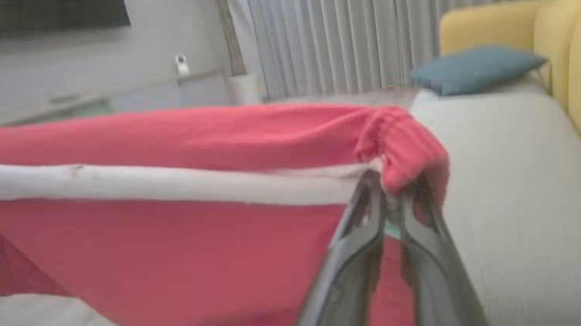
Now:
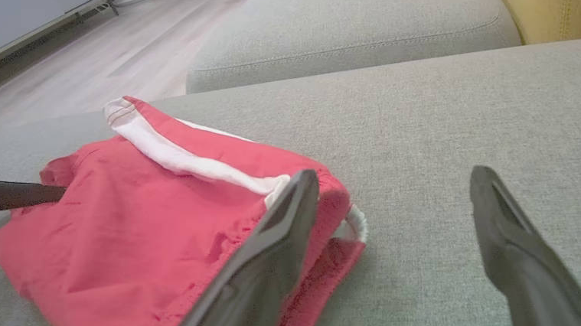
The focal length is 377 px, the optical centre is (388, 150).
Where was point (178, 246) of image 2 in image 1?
out of view
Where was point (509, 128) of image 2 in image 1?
out of view
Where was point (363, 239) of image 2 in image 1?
out of view
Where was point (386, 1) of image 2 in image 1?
[511, 242]
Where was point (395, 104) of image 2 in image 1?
out of view
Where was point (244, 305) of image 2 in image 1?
on the gripper
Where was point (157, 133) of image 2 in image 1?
out of view
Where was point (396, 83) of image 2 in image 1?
out of view
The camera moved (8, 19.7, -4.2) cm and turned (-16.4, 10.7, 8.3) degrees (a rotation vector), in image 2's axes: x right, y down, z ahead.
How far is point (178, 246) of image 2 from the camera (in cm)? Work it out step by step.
In image 1: out of view, so can't triangulate
Depth ≈ 19.9 cm
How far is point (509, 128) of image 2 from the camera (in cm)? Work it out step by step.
In image 1: out of view, so can't triangulate
Depth ≈ 26.1 cm
